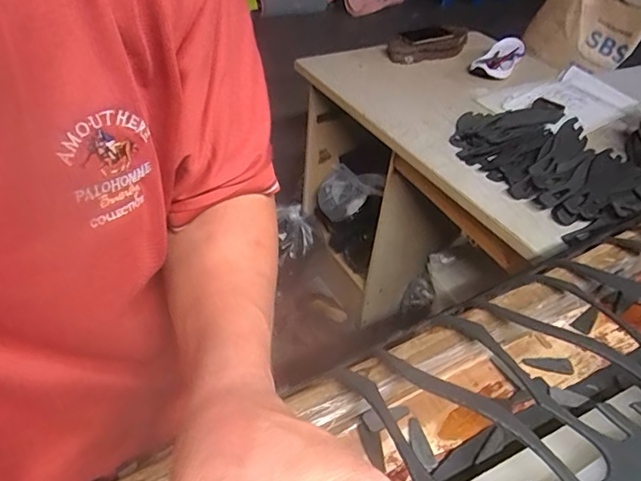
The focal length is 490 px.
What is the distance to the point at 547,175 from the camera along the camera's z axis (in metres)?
0.922

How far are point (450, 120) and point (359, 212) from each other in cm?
43.2

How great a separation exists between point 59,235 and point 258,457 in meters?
0.120

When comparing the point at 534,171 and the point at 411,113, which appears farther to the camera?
the point at 411,113

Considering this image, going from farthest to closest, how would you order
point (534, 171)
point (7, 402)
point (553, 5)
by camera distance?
point (553, 5) → point (534, 171) → point (7, 402)

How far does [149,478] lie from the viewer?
0.313 metres

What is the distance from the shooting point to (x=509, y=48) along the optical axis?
1.398 meters

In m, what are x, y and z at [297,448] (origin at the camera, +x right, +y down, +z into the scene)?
(-0.008, 0.072, 0.168)

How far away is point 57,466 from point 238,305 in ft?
0.437

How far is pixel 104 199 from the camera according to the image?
21.7 cm

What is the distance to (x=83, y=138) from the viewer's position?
0.653 feet

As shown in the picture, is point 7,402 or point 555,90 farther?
point 555,90

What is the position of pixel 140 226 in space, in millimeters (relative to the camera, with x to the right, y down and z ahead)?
(-90, -7, 246)

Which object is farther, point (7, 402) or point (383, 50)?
point (383, 50)

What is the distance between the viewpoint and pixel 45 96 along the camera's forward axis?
180mm

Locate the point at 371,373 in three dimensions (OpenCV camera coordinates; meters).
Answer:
(0.040, 0.105, 0.385)

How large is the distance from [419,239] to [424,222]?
0.218 ft

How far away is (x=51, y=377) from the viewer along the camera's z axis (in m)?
0.230

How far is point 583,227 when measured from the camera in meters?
0.856

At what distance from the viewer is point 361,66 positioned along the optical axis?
1.289 metres

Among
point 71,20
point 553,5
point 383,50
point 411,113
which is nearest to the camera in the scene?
point 71,20

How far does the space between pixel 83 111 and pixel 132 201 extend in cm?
4.9

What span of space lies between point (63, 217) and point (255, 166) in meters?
0.148
